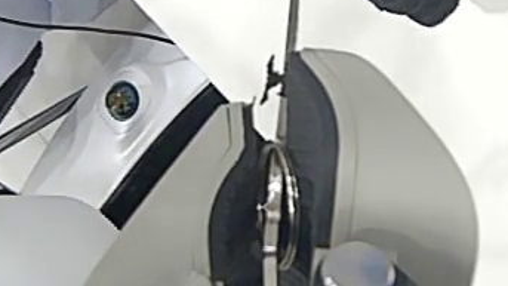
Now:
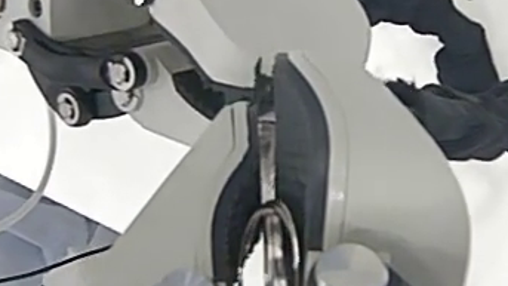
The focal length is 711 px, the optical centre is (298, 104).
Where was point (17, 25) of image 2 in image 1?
moved
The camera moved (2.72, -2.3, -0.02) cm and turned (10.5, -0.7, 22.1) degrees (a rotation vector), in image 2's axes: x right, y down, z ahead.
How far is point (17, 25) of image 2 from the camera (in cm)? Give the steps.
Match in image 1: it moved, so can't triangulate
Depth ~ 17.9 cm
